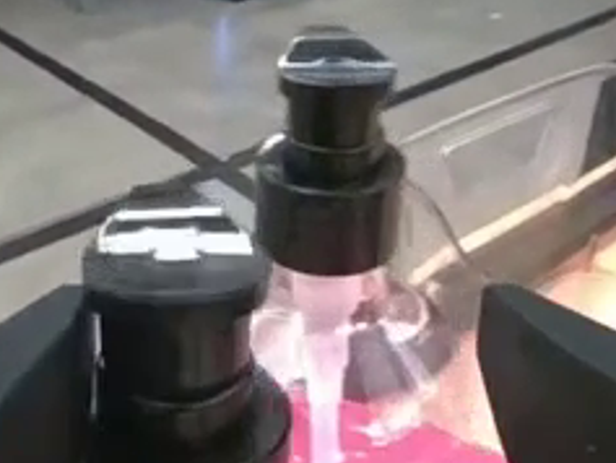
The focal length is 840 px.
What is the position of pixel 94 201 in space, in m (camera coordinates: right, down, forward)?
(-0.557, -0.078, 2.144)

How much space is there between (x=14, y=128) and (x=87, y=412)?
8.382 ft

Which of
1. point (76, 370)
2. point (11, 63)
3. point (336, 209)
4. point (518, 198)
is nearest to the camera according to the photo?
point (76, 370)

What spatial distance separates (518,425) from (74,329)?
0.051m

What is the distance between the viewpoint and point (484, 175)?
1.211 feet

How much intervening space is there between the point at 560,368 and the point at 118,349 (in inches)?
1.90

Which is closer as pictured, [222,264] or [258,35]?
[222,264]

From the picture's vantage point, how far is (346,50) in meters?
0.171

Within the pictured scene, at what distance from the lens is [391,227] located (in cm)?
17.5

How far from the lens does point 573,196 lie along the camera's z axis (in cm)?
43.7

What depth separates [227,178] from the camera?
226.1cm

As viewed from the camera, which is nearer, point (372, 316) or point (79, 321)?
point (79, 321)

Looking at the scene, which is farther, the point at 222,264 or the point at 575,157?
the point at 575,157

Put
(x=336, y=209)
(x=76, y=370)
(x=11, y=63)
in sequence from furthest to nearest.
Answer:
(x=11, y=63) > (x=336, y=209) > (x=76, y=370)

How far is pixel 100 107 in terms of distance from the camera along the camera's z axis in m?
2.613

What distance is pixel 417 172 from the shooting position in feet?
1.090

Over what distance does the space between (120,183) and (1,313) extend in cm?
58.0

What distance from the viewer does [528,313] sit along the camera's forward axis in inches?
3.88

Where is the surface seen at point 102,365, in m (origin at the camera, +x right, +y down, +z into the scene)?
(-0.025, 0.016, 0.101)

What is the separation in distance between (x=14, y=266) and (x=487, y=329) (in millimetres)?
1927

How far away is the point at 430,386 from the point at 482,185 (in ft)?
0.657

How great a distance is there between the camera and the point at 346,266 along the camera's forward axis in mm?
174

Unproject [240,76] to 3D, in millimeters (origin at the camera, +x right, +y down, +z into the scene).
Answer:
(-233, -522, 2807)
